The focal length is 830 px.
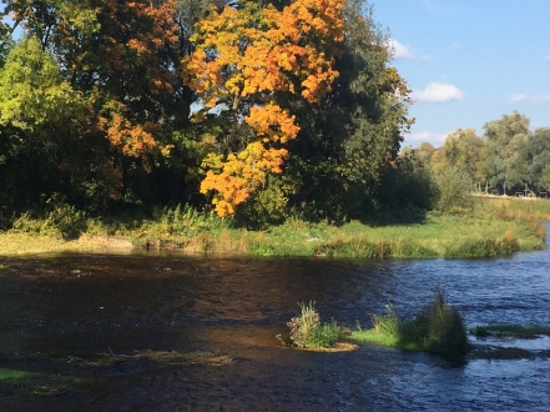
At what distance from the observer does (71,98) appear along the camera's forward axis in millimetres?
32433

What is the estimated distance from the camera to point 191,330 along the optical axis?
20.2m

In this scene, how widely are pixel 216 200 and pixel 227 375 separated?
23.7 meters

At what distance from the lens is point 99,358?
55.4 ft

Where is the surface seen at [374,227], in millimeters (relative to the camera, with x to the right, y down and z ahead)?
(5220, 1114, 44659)

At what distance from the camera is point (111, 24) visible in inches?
1439

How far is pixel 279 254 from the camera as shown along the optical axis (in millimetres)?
36367

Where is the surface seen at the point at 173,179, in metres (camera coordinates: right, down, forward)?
(-5.35, -1.43, 43.31)

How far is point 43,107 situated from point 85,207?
834cm

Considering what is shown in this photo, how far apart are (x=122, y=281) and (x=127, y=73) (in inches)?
550

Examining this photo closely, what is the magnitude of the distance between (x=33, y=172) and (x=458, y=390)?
27.0 metres

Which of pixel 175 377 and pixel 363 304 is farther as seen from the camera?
pixel 363 304

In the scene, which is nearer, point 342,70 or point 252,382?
point 252,382

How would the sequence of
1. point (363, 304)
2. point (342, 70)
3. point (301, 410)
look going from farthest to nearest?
point (342, 70) → point (363, 304) → point (301, 410)

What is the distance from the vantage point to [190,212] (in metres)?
39.6

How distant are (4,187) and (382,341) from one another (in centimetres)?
2299

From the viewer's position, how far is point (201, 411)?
13761mm

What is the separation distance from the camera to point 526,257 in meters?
41.2

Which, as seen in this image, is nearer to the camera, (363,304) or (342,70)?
(363,304)

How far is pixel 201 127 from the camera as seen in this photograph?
4162cm

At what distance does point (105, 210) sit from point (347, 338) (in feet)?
70.6

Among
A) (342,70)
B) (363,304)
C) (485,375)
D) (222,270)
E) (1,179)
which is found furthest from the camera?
(342,70)

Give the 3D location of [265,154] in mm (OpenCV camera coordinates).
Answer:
(-506, -2451, 38896)
